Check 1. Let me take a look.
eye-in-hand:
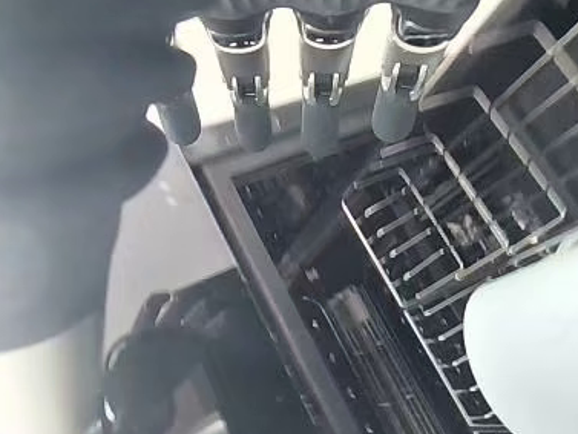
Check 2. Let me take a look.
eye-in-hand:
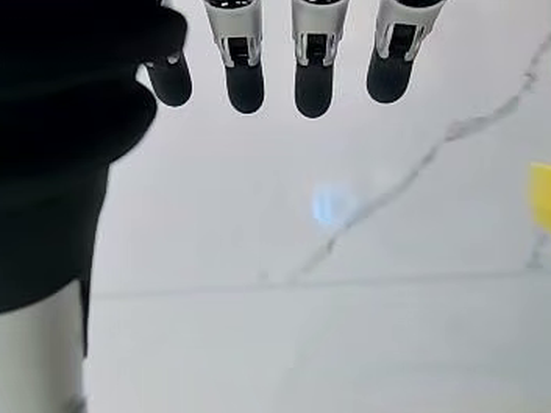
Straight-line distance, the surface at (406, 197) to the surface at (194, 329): 25 cm.
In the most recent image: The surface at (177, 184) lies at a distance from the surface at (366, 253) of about 20 cm.
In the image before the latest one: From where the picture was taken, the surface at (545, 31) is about 28 cm away.
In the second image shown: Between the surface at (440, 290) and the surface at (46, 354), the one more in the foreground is the surface at (46, 354).
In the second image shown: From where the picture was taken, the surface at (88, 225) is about 7 cm away.
